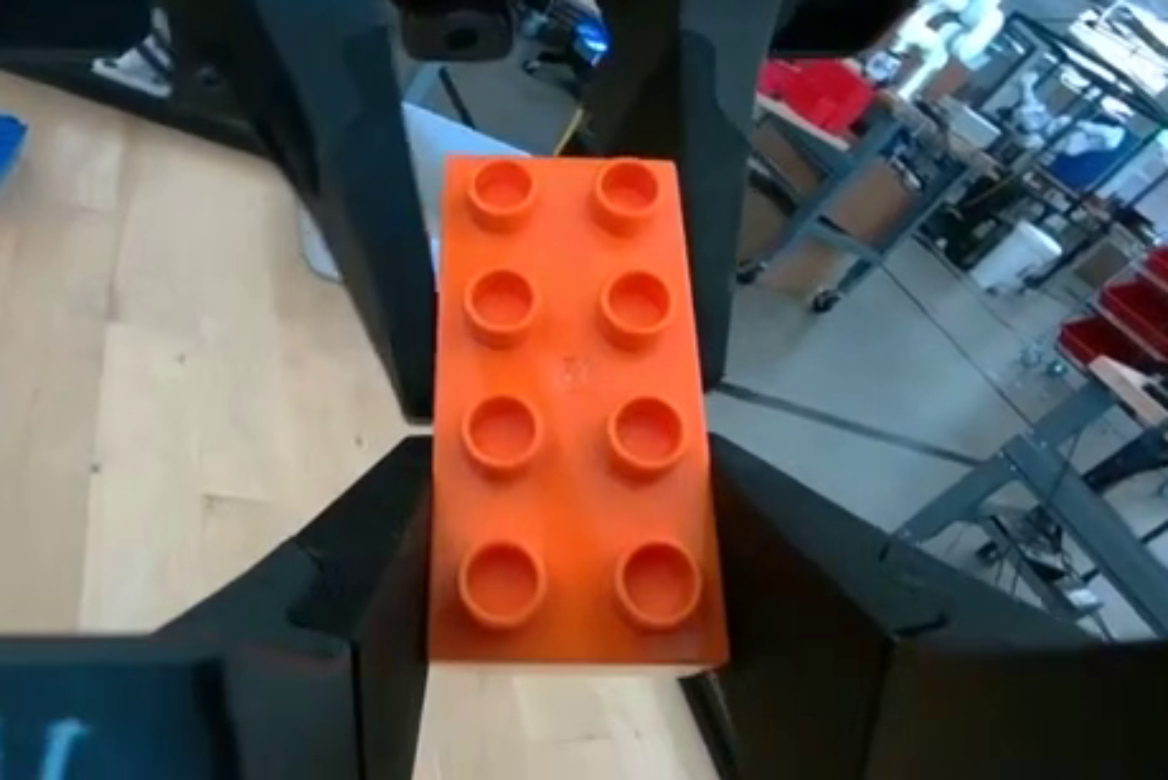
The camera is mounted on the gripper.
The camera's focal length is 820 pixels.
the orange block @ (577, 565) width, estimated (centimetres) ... 3.1
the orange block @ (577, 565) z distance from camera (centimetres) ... 8.8
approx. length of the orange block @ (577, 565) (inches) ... 2.5
